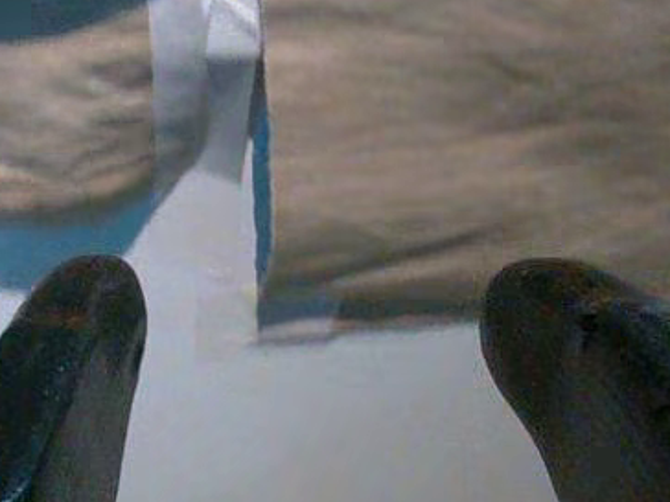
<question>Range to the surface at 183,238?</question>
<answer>The camera is 37.2 cm from the surface at 183,238.</answer>
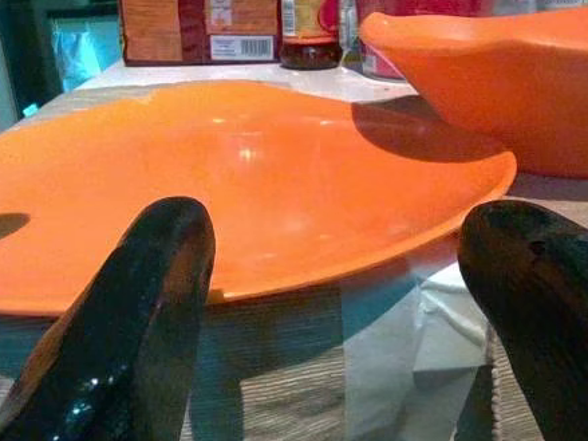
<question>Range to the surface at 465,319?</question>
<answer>The camera is 17.0 cm from the surface at 465,319.</answer>
